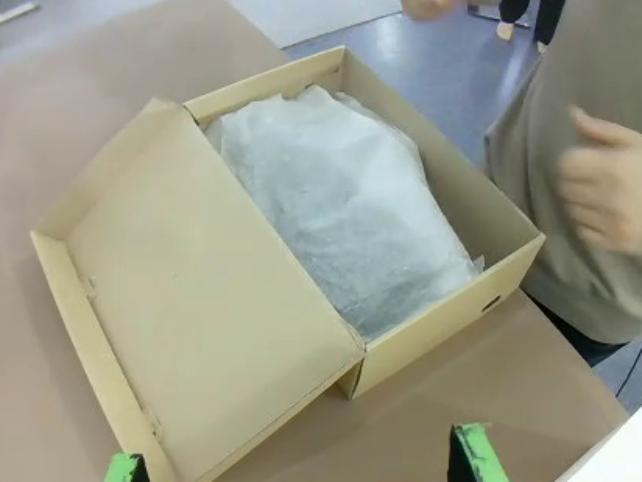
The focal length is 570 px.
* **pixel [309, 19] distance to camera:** 209.7cm
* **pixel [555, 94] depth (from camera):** 51.1cm
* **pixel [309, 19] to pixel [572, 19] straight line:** 178.1cm
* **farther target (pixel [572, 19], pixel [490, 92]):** pixel [490, 92]
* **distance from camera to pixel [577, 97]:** 48.5cm
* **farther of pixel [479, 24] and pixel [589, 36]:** pixel [479, 24]
